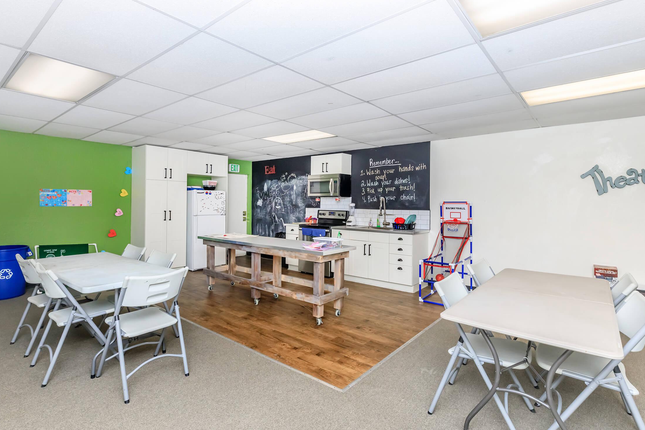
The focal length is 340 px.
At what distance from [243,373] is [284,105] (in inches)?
102

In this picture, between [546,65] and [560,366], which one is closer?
[560,366]

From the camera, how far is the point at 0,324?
3743 millimetres

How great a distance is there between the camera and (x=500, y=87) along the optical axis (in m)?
2.95

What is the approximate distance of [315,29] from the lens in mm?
2048

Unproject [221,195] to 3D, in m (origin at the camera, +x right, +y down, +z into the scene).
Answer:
(-2.06, -0.40, 6.95)

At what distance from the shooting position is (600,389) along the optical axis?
8.05 ft

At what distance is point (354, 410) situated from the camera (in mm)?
2193

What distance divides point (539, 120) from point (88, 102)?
512cm

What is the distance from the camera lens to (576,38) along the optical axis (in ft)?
6.84

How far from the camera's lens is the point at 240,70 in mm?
2691

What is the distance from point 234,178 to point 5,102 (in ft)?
14.2

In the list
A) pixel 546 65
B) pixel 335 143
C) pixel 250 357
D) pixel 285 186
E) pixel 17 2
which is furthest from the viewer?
pixel 285 186

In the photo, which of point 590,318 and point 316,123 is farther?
point 316,123

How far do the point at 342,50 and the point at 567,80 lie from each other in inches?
77.0

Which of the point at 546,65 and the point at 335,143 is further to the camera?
the point at 335,143

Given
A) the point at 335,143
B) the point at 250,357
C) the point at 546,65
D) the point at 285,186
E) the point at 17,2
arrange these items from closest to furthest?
the point at 17,2
the point at 546,65
the point at 250,357
the point at 335,143
the point at 285,186

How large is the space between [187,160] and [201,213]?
40.7 inches

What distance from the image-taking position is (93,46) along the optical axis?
7.65ft

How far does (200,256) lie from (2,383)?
4.19 meters

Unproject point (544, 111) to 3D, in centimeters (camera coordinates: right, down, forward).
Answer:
(247, -115, 365)

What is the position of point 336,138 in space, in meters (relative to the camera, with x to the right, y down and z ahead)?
(0.22, -1.19, 5.25)

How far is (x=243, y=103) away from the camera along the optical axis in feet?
11.6
